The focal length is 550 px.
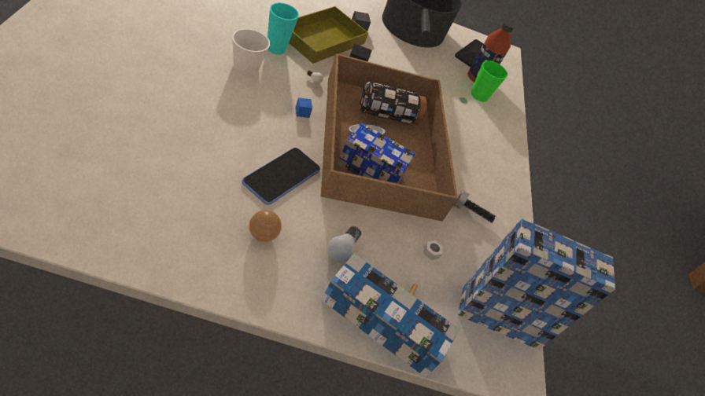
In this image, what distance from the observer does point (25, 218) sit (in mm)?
873

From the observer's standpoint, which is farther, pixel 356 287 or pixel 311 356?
pixel 311 356

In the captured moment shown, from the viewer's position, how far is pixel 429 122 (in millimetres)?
1333

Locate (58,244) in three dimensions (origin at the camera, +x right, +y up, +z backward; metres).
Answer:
(-0.459, -0.073, -0.862)

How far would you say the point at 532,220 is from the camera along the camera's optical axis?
1.22 m

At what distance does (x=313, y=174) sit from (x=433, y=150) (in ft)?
1.02

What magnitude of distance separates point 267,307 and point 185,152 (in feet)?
1.18

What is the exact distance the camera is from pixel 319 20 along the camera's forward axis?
4.847ft

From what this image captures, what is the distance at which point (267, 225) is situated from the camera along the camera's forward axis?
0.94 metres

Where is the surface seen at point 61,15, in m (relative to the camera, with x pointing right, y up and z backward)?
(-0.633, 0.398, -1.200)

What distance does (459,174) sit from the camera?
125.2 cm

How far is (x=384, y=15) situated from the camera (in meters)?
1.57

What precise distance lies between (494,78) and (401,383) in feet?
2.96

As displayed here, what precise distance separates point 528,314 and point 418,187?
14.25 inches

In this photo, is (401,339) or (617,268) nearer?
(401,339)

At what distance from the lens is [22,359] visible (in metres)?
1.36

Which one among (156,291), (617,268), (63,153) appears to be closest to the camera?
(156,291)
